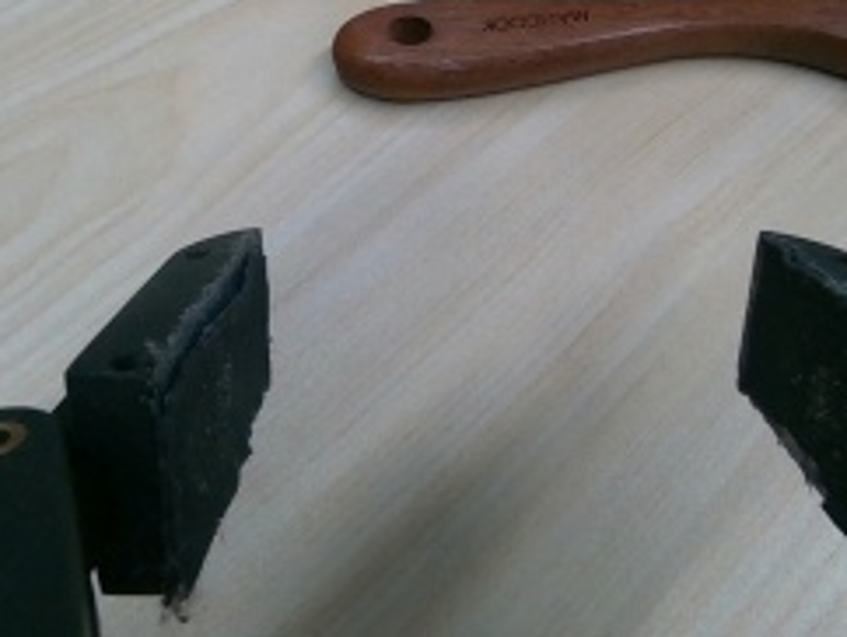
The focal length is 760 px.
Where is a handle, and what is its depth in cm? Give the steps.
Pixel: (418, 50)
Opposite edges: (334, 54), (771, 36)
Span in the image = √((771 - 334)² + (54 - 36)²) = 437 px
True span ≈ 10.3 cm
Distance = focal length × true span / span in the image = 760 × 10.3 / 437 = 17.9 cm
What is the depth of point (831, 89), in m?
0.186
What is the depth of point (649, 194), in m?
0.170
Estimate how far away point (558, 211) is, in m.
0.166
